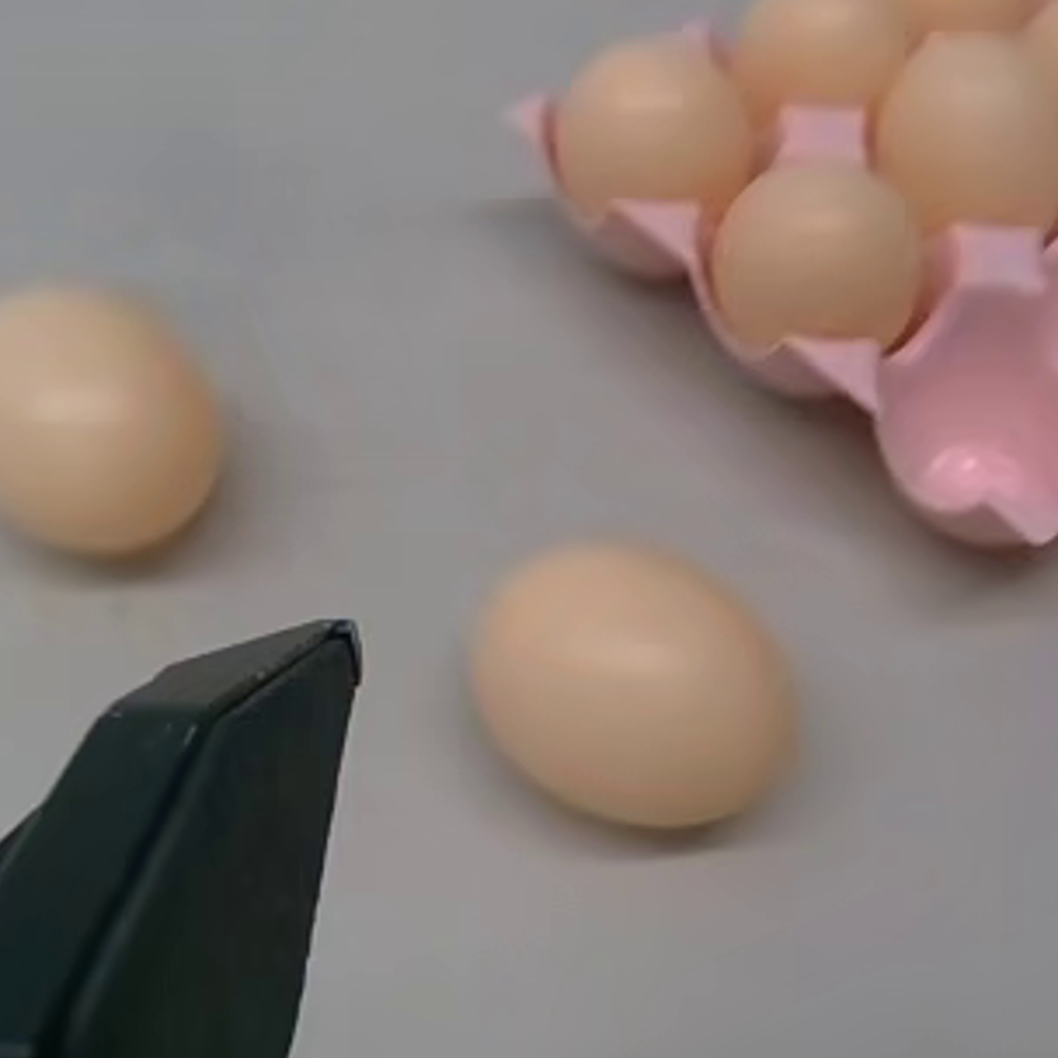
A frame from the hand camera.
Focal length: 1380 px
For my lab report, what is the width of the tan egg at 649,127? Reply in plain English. Looks like 0.036 meters.
